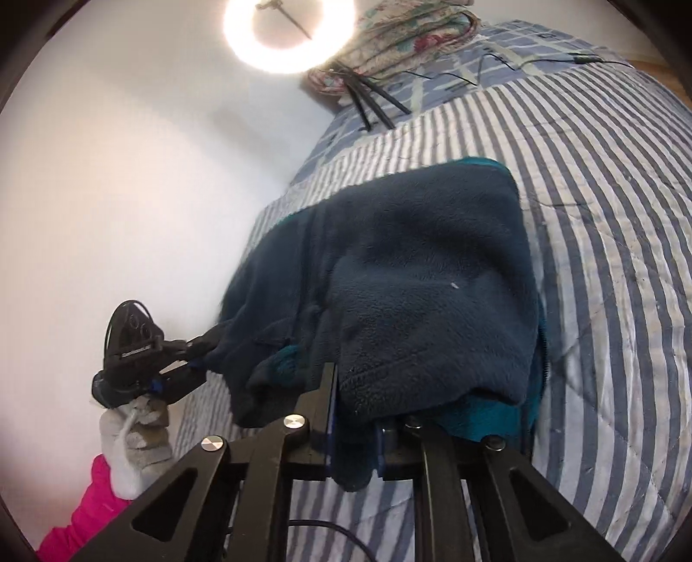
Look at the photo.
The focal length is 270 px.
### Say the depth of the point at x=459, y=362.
3.2 inches or so.

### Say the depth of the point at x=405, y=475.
2.5 inches or so.

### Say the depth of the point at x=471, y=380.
3.1 inches or so.

